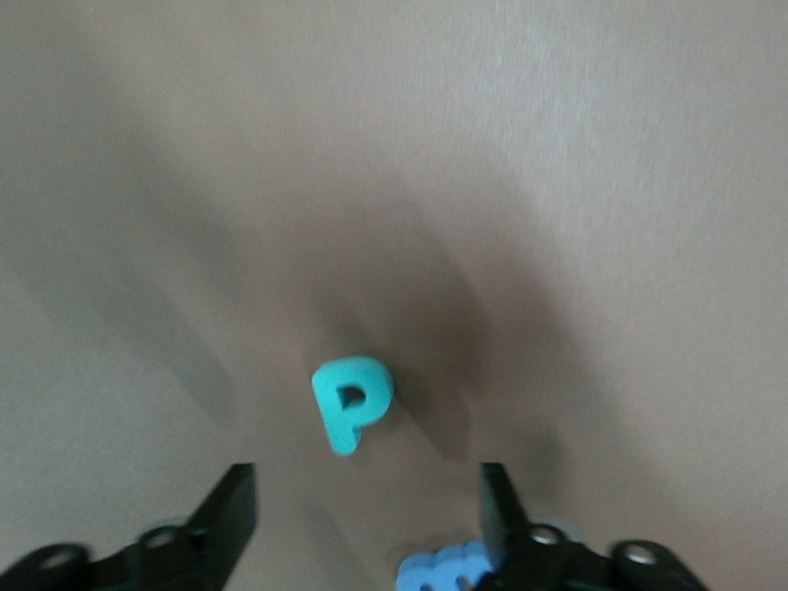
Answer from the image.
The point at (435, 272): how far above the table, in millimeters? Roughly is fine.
0
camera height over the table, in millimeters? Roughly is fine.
149
